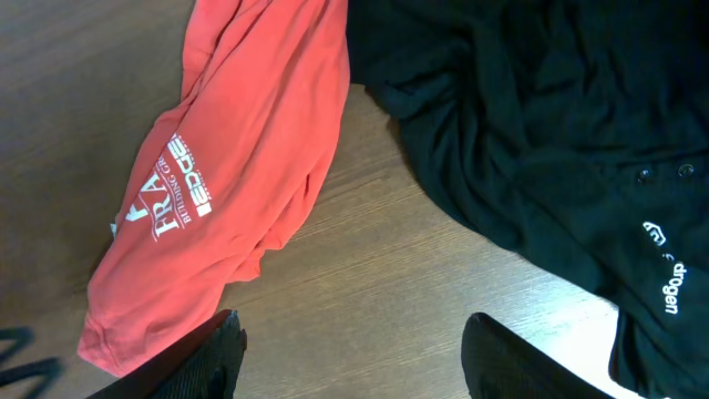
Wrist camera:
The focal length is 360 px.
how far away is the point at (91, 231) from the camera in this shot around 0.412 metres
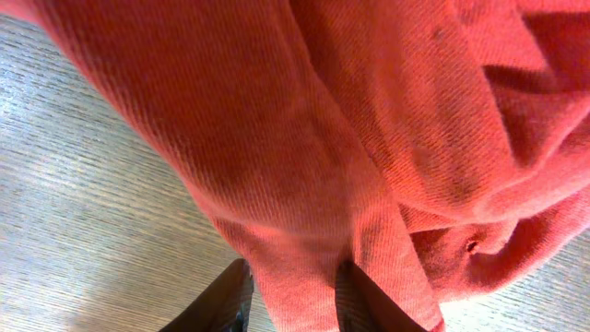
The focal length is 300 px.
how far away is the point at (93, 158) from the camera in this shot around 0.117 metres
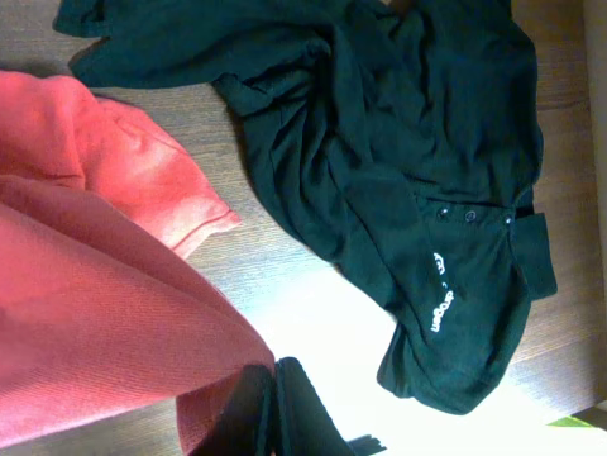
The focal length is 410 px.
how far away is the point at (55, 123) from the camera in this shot around 0.277 metres
